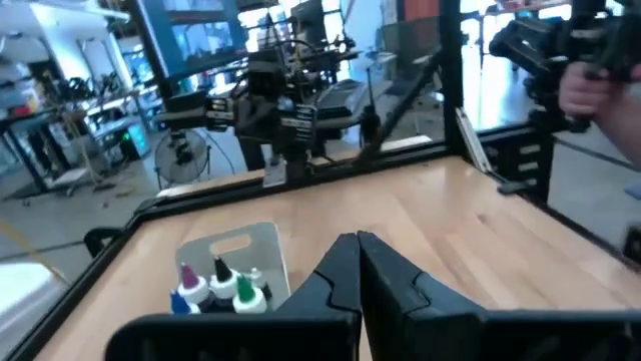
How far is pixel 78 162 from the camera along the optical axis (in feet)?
12.613

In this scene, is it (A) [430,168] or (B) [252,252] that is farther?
(A) [430,168]

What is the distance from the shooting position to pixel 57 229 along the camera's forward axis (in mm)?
2775

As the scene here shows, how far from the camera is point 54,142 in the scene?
12.030 feet

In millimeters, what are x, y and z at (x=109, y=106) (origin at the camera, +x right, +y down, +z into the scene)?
(-2719, -982, 4100)

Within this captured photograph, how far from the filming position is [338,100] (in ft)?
3.473

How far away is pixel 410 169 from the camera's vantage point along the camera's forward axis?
711 mm

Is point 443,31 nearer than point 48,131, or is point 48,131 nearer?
point 443,31

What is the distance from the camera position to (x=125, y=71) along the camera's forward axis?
14.404ft

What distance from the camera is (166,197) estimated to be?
0.773 meters

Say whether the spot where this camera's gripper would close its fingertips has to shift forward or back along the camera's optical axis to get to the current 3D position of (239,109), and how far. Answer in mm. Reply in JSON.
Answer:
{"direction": "forward", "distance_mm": 384}

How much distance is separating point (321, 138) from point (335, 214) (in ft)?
1.264

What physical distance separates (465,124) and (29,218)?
13.244 feet

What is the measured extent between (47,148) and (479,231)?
4616mm

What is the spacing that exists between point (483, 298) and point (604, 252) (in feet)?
0.555

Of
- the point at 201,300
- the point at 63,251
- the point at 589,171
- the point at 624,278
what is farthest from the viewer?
the point at 63,251

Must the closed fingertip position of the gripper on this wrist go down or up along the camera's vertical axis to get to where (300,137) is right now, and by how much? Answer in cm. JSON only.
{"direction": "up", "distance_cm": 9.2}

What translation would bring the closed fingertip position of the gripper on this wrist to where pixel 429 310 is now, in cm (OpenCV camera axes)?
(0.9, 0.3, -5.2)

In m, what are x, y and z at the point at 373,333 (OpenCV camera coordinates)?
(0.013, 0.039, 0.083)

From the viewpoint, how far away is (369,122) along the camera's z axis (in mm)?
795

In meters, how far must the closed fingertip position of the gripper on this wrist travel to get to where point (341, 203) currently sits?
0.524

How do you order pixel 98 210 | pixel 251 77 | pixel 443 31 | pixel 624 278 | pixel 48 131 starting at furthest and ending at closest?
1. pixel 48 131
2. pixel 98 210
3. pixel 443 31
4. pixel 251 77
5. pixel 624 278

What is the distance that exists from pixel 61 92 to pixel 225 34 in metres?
3.444

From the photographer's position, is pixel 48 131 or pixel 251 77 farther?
pixel 48 131

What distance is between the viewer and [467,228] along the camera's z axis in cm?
48.8

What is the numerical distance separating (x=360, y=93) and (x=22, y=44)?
4.557 metres

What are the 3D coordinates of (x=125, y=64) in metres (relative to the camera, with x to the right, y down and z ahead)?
(-2.694, -1.626, 4.390)
